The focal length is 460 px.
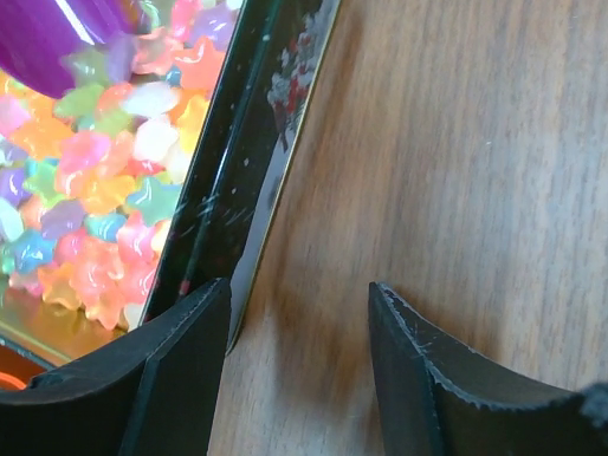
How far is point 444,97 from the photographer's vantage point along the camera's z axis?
0.16m

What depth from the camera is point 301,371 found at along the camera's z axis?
16.5 cm

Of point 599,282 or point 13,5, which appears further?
point 13,5

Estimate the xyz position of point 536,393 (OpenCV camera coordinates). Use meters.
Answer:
(0.033, 0.024, 0.064)

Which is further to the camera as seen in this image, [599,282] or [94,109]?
[94,109]

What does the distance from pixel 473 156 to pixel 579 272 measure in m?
0.05

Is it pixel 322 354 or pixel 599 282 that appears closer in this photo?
pixel 599 282

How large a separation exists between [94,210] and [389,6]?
13.8 centimetres

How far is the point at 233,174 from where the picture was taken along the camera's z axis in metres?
0.14

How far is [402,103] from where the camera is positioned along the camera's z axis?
6.37 inches

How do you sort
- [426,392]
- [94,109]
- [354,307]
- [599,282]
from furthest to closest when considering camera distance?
[94,109], [354,307], [599,282], [426,392]

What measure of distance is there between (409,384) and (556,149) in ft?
0.33

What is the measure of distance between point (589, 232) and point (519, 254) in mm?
21

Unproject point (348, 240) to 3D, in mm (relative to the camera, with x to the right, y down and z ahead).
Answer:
(16, 4, 164)

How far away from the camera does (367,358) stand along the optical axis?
0.16 metres

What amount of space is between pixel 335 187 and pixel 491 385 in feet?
0.35

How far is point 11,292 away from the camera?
19.2 centimetres

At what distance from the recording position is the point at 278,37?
0.439 feet

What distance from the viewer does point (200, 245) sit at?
133 millimetres

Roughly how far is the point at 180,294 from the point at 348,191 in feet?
0.23

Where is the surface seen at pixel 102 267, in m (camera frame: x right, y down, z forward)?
(-0.077, 0.015, 0.180)

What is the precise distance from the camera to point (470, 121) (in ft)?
0.50

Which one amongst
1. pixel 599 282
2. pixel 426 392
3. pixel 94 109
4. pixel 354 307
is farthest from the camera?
pixel 94 109
